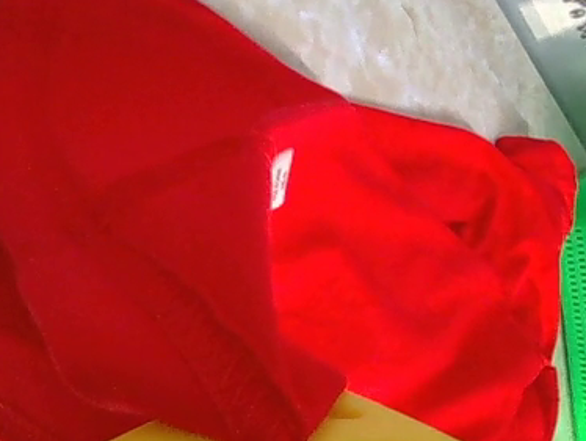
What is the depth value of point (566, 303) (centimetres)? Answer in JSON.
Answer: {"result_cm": 63.6}
